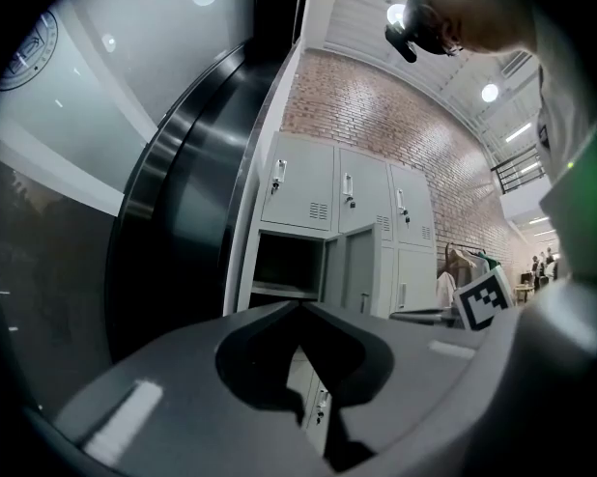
Q1. Of point (424, 278) and point (243, 140), which has the smaller depth?
A1. Point (243, 140)

Q2. So how far away from us is point (322, 166) in this picture?
A2. ~56.6 cm

Q3. Depth of point (430, 231) from the viewer?
A3. ~60.4 cm

Q4. Find the depth of point (413, 287).
A4. ~54.2 cm

